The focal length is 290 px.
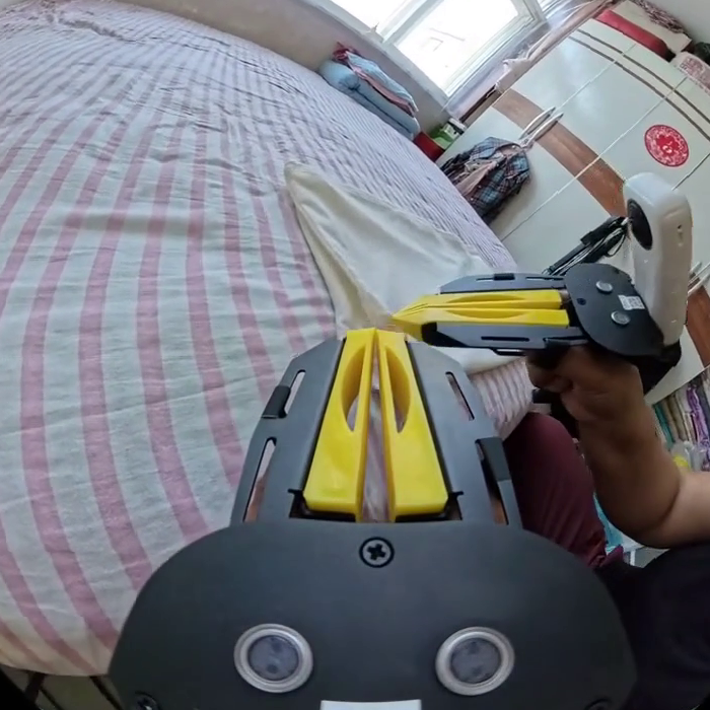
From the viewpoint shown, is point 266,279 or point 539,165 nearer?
point 266,279

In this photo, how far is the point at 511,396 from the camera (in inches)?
20.93

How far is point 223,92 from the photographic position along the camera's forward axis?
1.703 feet

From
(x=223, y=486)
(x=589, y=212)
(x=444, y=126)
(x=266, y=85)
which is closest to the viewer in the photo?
(x=223, y=486)

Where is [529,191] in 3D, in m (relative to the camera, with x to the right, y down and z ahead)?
(1.660, -1.527, 2.107)

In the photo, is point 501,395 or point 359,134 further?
point 359,134

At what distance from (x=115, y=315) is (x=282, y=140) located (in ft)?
1.989

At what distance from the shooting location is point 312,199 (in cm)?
43.1

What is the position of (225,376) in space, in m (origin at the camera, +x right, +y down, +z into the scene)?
(-0.109, 0.020, 0.228)

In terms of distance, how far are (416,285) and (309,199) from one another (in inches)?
9.40

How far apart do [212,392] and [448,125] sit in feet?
12.054

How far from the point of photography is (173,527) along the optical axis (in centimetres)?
14.8

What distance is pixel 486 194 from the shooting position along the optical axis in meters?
2.074

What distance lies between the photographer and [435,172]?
1.540 metres

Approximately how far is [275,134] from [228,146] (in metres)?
0.209

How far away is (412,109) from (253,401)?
257.3cm

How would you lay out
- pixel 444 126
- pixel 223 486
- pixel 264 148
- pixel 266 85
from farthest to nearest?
pixel 444 126 > pixel 266 85 > pixel 264 148 > pixel 223 486

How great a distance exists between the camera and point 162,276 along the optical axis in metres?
0.233

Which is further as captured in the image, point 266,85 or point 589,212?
point 589,212

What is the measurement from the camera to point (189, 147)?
0.342m

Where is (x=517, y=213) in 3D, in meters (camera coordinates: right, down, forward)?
(1.541, -1.317, 2.217)

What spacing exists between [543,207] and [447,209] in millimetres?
1749

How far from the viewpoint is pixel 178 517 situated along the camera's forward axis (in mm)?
153
